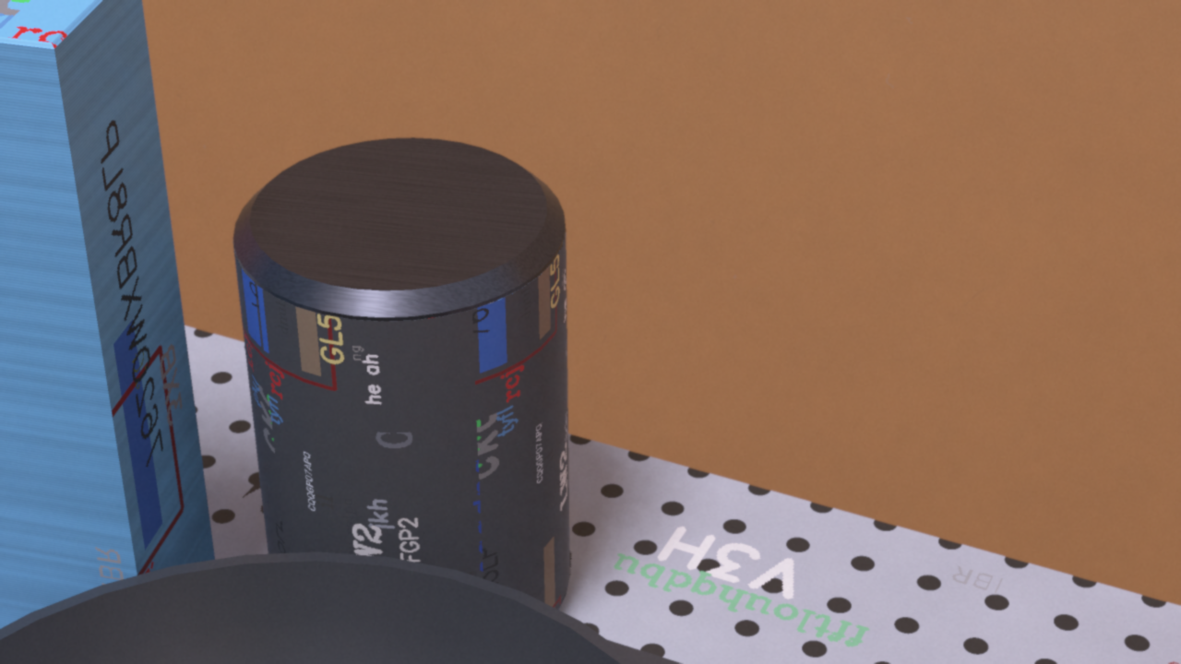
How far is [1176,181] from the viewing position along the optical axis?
71.5 centimetres

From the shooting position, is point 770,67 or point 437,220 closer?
point 437,220

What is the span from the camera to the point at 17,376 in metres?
0.448

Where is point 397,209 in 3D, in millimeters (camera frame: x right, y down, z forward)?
(-43, -27, 485)

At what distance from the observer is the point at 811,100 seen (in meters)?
0.759

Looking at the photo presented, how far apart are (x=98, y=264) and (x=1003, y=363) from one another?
1.405 ft

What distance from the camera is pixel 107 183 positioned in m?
0.431

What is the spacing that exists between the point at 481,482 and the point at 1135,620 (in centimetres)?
17.0

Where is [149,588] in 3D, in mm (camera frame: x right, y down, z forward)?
(-95, 55, 467)

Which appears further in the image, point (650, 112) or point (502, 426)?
point (650, 112)

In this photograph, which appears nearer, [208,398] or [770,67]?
[208,398]

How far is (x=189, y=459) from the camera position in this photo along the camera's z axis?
492 millimetres

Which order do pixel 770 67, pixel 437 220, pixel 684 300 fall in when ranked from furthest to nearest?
1. pixel 684 300
2. pixel 770 67
3. pixel 437 220

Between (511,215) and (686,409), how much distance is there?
1.256 feet

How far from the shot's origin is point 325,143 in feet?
2.846

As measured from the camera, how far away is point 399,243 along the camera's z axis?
1.553 feet

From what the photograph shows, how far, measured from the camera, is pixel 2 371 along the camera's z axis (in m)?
0.448

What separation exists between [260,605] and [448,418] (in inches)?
2.28

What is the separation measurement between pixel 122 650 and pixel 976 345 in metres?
0.400

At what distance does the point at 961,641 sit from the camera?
1.736 ft

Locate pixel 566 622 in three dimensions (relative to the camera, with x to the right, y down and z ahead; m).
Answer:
(-0.005, 0.061, 0.456)

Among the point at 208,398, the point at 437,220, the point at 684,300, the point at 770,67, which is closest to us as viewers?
the point at 437,220

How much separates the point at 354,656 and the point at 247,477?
120 mm
